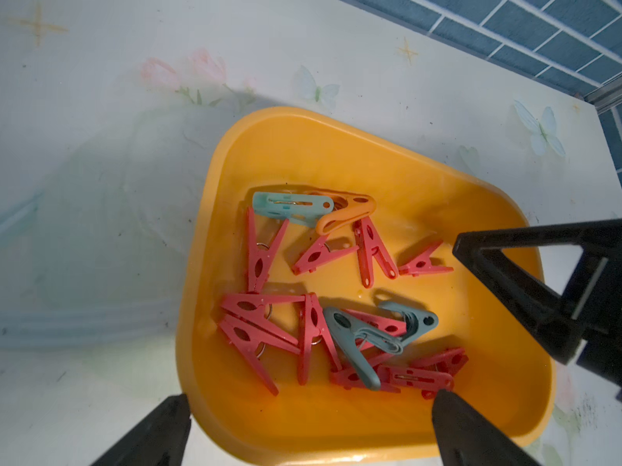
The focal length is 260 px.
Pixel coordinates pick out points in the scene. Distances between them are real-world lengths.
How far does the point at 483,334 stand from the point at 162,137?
0.285 m

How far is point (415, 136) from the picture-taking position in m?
0.286

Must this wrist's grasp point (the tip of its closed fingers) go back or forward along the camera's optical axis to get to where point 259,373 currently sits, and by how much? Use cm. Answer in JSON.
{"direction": "forward", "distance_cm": 6.2}

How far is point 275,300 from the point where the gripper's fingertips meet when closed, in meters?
0.085

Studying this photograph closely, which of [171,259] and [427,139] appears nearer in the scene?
[171,259]

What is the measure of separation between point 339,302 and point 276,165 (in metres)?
0.105

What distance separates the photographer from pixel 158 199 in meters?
0.172

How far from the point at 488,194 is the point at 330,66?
0.592ft

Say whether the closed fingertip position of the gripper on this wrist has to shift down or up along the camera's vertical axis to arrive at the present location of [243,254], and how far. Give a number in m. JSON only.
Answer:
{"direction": "up", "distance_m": 0.042}

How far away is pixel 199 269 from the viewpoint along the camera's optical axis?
0.112m

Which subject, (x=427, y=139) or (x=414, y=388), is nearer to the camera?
(x=414, y=388)

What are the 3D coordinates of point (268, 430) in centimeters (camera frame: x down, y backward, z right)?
(8.8, -12.0, -2.0)

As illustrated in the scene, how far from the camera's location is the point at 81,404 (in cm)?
13.1

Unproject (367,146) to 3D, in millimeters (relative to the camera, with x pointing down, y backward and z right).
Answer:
(-53, -177, 38)

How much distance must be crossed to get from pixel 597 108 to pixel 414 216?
0.597 metres

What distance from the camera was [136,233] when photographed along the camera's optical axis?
0.162 m

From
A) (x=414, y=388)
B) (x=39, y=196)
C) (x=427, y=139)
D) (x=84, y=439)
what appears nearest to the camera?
(x=84, y=439)

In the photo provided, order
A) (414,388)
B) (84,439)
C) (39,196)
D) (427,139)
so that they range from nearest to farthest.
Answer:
(84,439)
(39,196)
(414,388)
(427,139)

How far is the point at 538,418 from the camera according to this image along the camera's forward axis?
6.27 inches

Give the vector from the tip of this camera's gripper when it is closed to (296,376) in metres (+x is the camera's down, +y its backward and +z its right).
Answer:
(0.034, -0.078, -0.009)

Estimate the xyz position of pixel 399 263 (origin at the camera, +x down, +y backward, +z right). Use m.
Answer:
(0.026, -0.225, 0.076)

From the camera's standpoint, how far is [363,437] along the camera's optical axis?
0.126 metres

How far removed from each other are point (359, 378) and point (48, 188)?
0.714ft

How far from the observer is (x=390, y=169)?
0.192 metres

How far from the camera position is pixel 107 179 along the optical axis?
16.3 centimetres

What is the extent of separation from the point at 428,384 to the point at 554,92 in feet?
1.713
